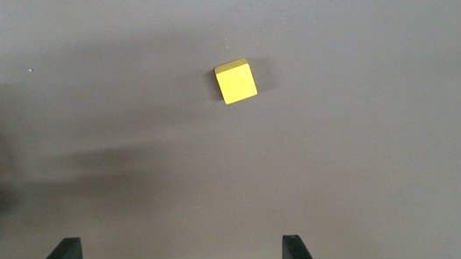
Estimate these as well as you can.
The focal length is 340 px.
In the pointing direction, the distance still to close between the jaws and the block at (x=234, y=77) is 35 cm.
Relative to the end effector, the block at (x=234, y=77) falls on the right.
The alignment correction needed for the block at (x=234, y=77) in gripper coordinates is 6 cm to the right and 8 cm up.
